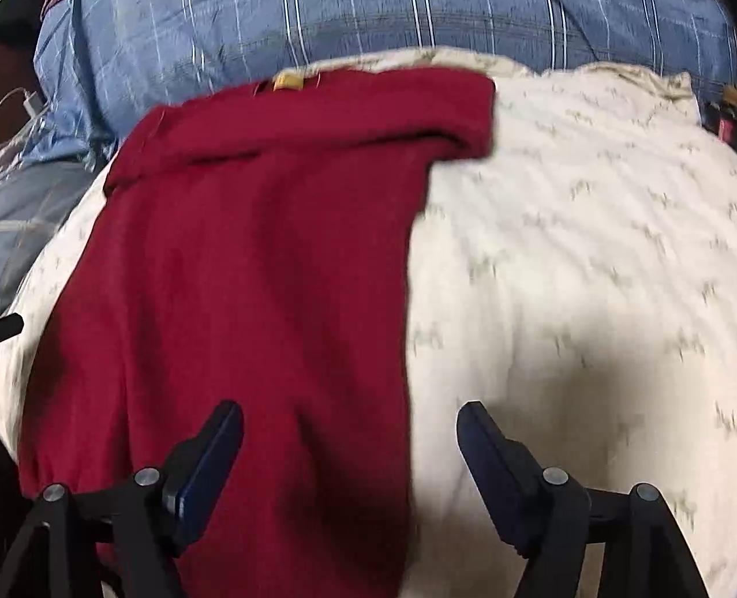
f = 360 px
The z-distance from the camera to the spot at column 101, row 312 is 21.2 cm.
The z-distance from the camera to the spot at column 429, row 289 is 16.7 cm.
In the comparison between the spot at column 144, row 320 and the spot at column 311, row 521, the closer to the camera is the spot at column 311, row 521.
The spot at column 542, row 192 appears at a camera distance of 19.1 cm.
